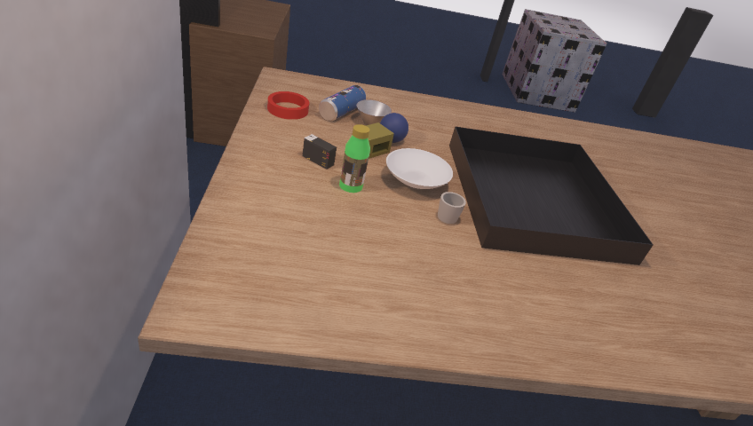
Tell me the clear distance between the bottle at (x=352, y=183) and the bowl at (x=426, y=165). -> approximately 50 millimetres
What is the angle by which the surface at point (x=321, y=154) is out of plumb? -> approximately 0°
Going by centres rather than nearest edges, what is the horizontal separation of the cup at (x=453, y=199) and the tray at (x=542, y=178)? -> approximately 231 millimetres
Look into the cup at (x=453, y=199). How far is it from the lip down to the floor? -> approximately 40 millimetres
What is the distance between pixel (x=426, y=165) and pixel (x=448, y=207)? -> approximately 175 millimetres
